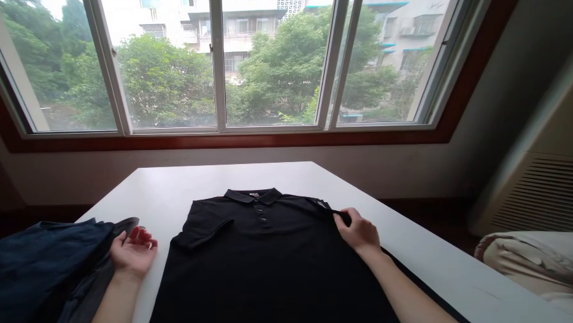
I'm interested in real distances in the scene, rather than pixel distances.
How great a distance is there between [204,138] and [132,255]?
3.758 ft

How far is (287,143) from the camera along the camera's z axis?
5.334 ft

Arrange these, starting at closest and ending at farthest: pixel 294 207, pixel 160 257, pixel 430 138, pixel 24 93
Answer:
pixel 160 257, pixel 294 207, pixel 24 93, pixel 430 138

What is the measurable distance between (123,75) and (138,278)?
7.62 meters

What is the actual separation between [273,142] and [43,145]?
1.87 m

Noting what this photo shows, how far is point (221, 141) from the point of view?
1404mm

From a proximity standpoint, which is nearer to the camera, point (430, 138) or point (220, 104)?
point (220, 104)

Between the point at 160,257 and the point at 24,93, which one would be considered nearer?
the point at 160,257

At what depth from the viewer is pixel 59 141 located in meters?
1.07

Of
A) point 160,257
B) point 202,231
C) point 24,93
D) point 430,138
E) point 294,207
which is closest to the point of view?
point 160,257

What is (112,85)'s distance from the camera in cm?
96.9

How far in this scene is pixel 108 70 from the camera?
3.098 feet

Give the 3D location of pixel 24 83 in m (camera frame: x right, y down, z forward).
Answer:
(-1.899, -0.779, 0.912)

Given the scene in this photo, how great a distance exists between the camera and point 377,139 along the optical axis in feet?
6.16

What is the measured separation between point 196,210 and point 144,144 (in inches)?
43.07

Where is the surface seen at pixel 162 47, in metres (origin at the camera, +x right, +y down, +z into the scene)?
(-3.751, -4.765, 5.183)

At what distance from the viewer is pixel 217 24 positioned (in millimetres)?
1026

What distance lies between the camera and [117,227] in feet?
1.28

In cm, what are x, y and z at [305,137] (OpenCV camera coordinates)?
(12.8, -24.5, 160.0)

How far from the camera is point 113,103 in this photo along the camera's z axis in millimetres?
1043

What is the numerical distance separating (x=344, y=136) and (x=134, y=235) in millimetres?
1613

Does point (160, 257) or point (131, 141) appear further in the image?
point (131, 141)

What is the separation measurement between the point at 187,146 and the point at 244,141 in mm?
443
